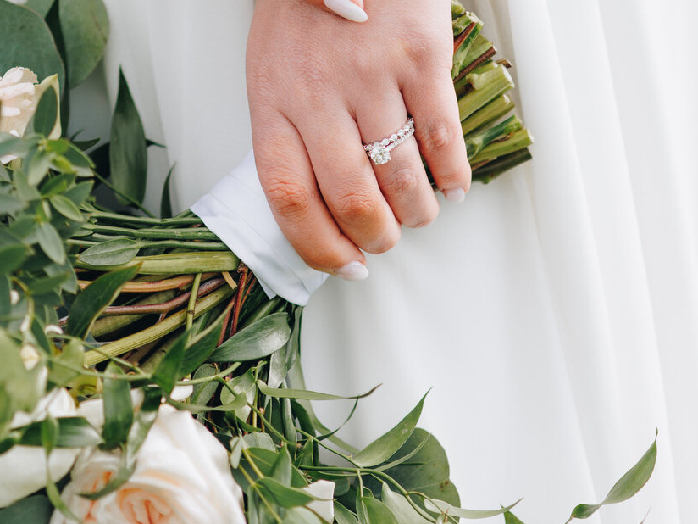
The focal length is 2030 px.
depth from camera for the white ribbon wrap roughly 80.2 cm
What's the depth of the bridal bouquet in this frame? roughly 70.6 cm
